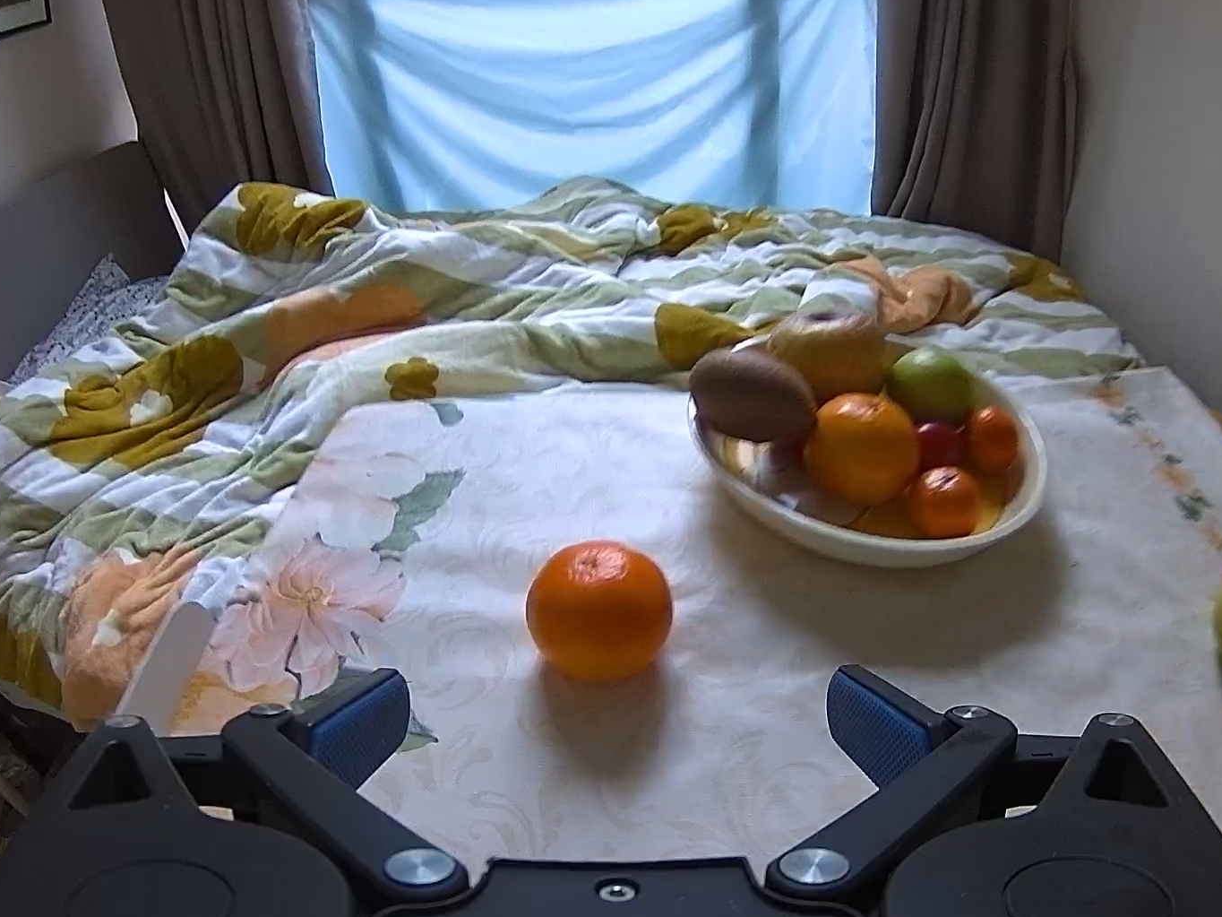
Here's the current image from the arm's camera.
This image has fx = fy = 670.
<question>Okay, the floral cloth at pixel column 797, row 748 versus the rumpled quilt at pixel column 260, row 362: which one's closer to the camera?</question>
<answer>The floral cloth</answer>
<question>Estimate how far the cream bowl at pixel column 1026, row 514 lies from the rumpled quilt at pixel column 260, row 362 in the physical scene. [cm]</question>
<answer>91.4 cm</answer>
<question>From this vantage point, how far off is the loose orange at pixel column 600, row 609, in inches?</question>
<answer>9.4 in</answer>
